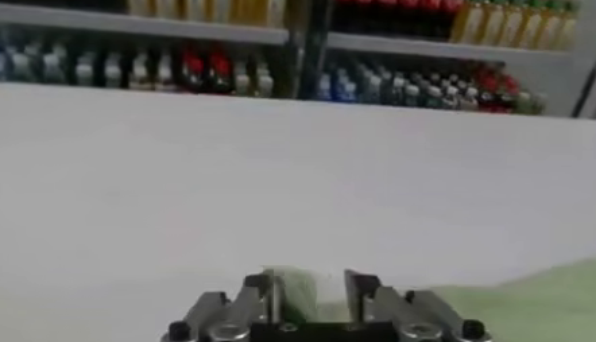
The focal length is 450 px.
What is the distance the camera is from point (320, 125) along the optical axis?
54.5cm

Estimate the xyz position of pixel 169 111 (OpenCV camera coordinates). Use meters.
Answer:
(-0.149, -0.069, 0.512)

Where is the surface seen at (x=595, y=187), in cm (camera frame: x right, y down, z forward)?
(34.2, 1.9, 51.9)

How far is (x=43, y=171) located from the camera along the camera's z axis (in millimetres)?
377

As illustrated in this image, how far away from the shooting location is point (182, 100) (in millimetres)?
542

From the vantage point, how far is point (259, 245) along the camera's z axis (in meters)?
0.343

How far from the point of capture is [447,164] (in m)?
0.507

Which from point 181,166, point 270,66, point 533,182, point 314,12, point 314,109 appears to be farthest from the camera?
point 270,66

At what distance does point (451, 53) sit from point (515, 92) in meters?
0.322

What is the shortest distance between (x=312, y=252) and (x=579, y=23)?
1.542 metres

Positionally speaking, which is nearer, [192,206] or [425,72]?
[192,206]

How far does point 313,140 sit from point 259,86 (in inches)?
33.16

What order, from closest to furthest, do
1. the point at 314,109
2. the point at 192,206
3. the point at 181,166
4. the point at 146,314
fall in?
the point at 146,314 < the point at 192,206 < the point at 181,166 < the point at 314,109

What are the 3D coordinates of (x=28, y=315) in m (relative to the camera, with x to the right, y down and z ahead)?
(-0.160, 0.086, 0.258)

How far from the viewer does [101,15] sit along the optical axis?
3.618ft

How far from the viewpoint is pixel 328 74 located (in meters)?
1.474

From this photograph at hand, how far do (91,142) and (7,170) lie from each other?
8.0 centimetres

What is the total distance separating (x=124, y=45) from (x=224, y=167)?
1.120 meters

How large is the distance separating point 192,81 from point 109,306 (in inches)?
41.39

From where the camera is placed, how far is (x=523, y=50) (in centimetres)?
144.4

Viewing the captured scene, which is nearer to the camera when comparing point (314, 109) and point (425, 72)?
point (314, 109)

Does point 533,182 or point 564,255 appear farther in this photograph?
point 533,182

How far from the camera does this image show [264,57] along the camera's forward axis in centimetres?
146.3
